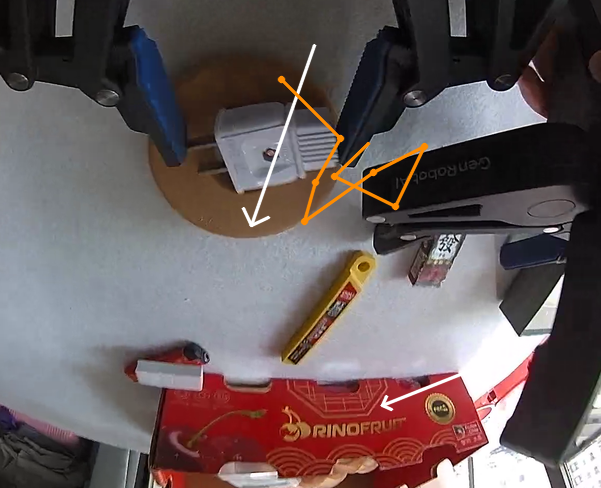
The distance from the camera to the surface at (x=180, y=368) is 20.5 centimetres.
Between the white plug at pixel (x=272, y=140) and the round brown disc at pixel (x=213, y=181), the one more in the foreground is the white plug.
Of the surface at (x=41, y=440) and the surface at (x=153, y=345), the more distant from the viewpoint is the surface at (x=41, y=440).
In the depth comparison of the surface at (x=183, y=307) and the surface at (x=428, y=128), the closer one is the surface at (x=428, y=128).
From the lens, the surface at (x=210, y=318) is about 19.8 centimetres away.
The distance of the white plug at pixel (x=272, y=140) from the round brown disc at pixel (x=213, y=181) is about 3.8 centimetres.
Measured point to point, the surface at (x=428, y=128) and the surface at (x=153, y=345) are 22.6 centimetres apart.
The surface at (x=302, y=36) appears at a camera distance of 11.5 centimetres.
